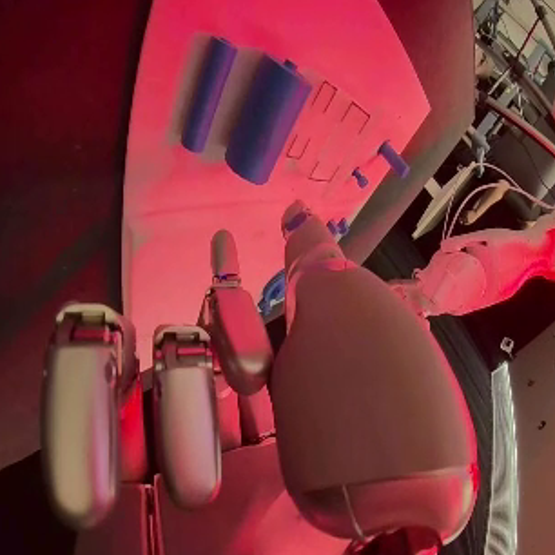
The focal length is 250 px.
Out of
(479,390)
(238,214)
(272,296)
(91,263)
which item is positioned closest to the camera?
(91,263)

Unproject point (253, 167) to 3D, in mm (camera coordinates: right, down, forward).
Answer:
(-15, -54, 146)

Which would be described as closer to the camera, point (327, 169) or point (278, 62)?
point (278, 62)

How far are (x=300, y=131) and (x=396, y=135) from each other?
0.662ft

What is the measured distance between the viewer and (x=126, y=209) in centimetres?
13.3

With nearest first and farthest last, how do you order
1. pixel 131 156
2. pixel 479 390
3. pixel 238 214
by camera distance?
pixel 131 156 < pixel 238 214 < pixel 479 390

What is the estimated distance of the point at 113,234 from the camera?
14.0 cm

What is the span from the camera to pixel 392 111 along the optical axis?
24.8 cm

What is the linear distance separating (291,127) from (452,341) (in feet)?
7.944

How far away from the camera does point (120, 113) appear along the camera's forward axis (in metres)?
0.098

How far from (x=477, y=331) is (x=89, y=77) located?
10.466ft

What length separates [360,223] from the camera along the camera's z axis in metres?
0.490

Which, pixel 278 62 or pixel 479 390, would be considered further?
pixel 479 390

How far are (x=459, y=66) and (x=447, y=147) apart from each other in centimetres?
31.6

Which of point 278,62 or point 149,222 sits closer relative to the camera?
point 278,62

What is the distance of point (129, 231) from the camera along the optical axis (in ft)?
0.477

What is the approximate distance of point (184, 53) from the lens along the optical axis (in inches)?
3.78

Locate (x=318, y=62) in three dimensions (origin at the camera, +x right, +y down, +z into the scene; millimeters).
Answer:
(28, -121, 148)

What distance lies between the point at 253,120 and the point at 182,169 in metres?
0.050

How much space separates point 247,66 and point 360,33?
9.7cm

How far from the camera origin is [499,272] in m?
0.319

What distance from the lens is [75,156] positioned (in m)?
0.094

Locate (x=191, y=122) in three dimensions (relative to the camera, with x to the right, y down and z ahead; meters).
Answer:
(-0.044, -0.065, 0.115)
